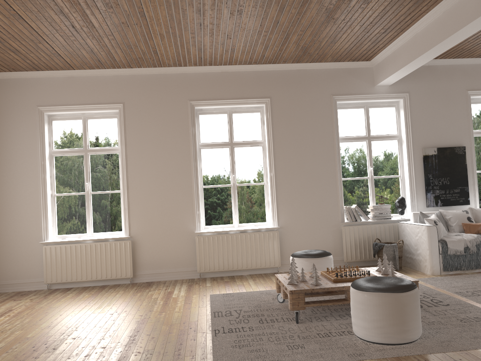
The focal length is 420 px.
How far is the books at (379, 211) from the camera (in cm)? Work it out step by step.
Edge pixels: (368, 210), (390, 210)
True span ≈ 34.3 cm
Span in the image = 390 - 368 = 22 px
Distance from the camera = focal length · true span / span in the image = 420 · 34.3 / 22 = 654.8 cm
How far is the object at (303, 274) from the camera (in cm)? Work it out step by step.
Edge pixels: (301, 268), (305, 281)
True span ≈ 13.3 cm
Span in the image = √((305 - 301)² + (281 - 268)²) = 14 px
Distance from the camera = focal length · true span / span in the image = 420 · 13.3 / 14 = 399.0 cm
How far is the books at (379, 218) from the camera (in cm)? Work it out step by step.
Edge pixels: (369, 218), (391, 217)
True span ≈ 34.5 cm
Span in the image = √((391 - 369)² + (218 - 217)²) = 22 px
Distance from the camera = focal length · true span / span in the image = 420 · 34.5 / 22 = 658.6 cm
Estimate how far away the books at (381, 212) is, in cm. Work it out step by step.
Edge pixels: (370, 212), (390, 211)
True span ≈ 31.5 cm
Span in the image = √((390 - 370)² + (212 - 211)²) = 20 px
Distance from the camera = focal length · true span / span in the image = 420 · 31.5 / 20 = 661.5 cm
